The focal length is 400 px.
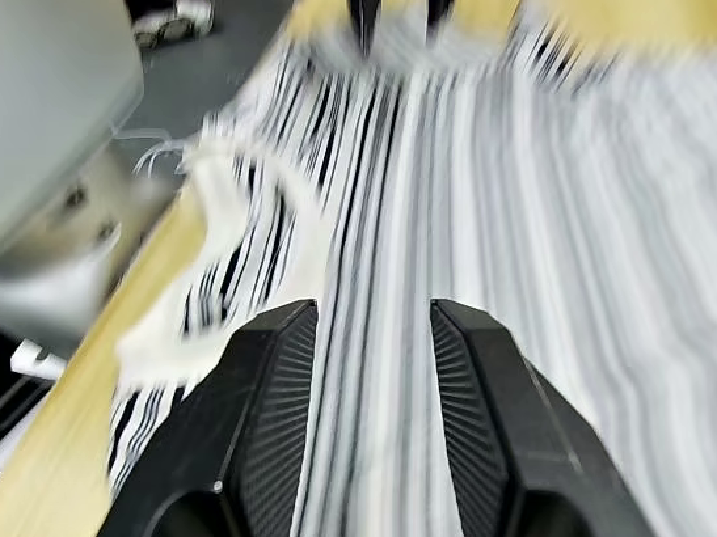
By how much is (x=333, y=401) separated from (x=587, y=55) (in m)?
0.299

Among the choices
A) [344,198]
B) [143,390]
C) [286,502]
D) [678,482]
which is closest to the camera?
[286,502]

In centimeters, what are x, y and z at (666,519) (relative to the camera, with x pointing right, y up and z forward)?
(10.1, -8.2, 12.1)

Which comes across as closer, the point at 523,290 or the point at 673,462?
the point at 673,462

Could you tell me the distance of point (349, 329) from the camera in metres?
0.179

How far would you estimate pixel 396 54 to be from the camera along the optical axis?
30.6 cm

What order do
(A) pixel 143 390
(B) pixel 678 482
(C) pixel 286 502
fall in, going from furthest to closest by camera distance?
1. (A) pixel 143 390
2. (B) pixel 678 482
3. (C) pixel 286 502

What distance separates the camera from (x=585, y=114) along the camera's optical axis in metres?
0.245

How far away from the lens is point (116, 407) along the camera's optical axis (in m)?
0.175

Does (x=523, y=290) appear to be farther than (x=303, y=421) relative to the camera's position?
Yes

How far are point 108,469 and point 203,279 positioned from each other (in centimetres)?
9.0

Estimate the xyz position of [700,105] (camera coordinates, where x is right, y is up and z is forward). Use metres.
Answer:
(0.212, 0.101, 0.239)

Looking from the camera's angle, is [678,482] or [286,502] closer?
[286,502]

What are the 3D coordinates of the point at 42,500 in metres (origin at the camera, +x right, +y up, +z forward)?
(-0.124, -0.091, 0.157)

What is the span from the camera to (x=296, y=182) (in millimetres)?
239

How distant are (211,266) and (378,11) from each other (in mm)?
162

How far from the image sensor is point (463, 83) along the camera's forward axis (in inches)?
11.00

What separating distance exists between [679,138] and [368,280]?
0.200 metres

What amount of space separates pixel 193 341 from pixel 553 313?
0.536 feet

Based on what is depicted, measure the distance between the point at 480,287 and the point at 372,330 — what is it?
0.054 metres

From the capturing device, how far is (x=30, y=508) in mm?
156

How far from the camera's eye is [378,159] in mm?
243

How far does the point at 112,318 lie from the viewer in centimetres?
20.4
